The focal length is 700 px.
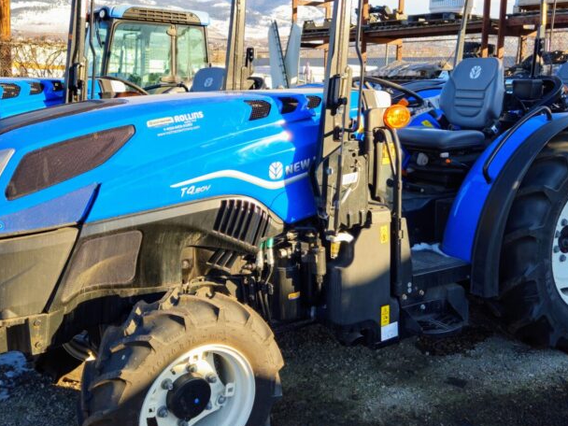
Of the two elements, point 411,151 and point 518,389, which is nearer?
point 518,389

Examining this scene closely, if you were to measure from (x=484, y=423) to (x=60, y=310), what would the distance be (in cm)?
186

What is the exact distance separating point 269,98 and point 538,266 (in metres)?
1.56

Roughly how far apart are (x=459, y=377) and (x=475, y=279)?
521 mm

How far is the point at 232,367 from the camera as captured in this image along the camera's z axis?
2553mm

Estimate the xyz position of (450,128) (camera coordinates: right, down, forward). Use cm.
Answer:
(109, -56, 459)

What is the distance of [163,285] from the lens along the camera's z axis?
2.58m

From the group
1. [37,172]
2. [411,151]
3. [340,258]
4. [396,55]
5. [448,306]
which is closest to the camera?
[37,172]

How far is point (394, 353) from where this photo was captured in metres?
3.77

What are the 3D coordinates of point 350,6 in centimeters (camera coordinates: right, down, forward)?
(26, -80, 266)

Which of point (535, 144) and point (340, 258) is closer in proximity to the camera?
point (340, 258)

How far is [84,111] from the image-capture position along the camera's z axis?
2632mm

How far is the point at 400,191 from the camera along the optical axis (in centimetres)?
294

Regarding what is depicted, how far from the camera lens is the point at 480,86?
4.31 metres

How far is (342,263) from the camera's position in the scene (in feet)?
9.35

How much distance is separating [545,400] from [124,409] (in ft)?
6.63

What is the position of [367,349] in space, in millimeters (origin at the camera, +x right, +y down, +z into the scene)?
(442, 723, 3813)

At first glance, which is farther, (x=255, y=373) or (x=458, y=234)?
(x=458, y=234)

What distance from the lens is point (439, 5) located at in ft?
36.8

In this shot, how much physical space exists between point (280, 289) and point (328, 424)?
645 millimetres

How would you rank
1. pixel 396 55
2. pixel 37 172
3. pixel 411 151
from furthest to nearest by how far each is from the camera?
pixel 396 55, pixel 411 151, pixel 37 172

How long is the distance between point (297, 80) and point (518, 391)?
2202 millimetres

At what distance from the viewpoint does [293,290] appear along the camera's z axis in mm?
2898
